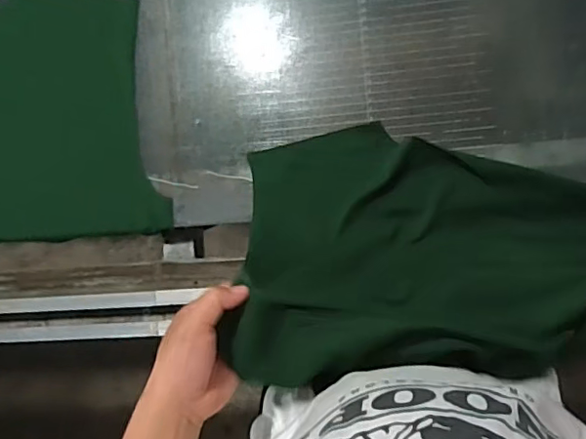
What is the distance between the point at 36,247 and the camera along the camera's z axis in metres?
1.61

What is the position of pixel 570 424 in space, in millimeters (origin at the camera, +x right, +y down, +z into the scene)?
(227, 168, 437)

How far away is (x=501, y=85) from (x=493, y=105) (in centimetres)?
2.2

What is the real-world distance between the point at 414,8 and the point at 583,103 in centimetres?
20.6

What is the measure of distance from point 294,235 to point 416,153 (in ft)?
0.52

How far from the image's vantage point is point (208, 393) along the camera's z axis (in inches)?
18.77

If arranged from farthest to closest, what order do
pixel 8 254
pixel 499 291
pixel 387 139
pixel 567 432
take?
pixel 8 254, pixel 387 139, pixel 499 291, pixel 567 432

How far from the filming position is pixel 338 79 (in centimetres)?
60.7

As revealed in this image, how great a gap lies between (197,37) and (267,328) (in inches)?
13.83

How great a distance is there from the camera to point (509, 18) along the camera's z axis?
56.5cm

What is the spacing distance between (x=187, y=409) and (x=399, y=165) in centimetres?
32.0

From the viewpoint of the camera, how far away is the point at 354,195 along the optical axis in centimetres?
58.4

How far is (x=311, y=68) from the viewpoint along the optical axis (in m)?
0.61

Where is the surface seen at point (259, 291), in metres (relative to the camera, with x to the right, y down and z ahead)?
(-0.030, 0.064, 0.487)

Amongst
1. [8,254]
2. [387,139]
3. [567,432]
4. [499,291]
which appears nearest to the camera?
[567,432]

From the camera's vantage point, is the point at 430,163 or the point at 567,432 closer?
the point at 567,432

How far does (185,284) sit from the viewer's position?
642 millimetres

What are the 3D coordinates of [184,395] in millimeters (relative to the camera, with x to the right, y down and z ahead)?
(-90, 146, 455)

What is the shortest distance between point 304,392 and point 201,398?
0.13 metres

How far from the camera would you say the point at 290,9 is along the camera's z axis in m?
0.61

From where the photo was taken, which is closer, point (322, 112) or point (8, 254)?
point (322, 112)

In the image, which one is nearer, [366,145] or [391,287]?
[391,287]

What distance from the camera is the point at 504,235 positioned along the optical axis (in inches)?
21.39
